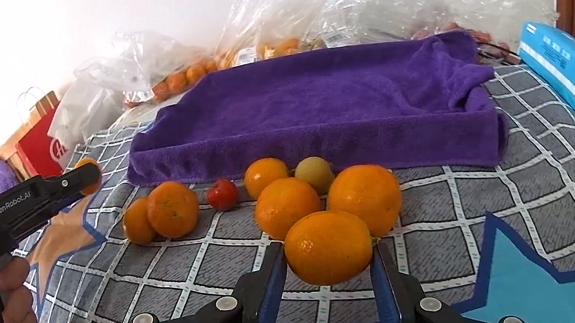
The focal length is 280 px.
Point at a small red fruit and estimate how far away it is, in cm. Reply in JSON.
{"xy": [222, 194], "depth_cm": 19.3}
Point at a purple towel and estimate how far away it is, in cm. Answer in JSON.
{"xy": [406, 103], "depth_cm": 24.8}
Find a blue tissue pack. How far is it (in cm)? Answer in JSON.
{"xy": [543, 50], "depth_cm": 24.0}
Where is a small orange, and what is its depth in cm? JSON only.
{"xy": [171, 203], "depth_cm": 17.7}
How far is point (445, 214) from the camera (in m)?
0.16
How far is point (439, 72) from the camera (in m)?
0.28
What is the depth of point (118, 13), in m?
0.46
